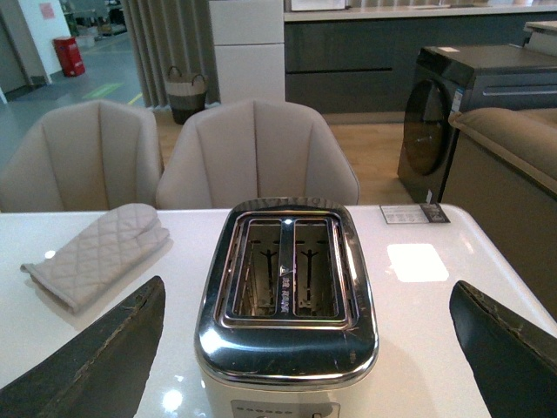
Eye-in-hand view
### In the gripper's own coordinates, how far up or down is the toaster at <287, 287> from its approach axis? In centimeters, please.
down 15.3 centimeters

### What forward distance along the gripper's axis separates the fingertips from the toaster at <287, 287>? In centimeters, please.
17.0 centimeters

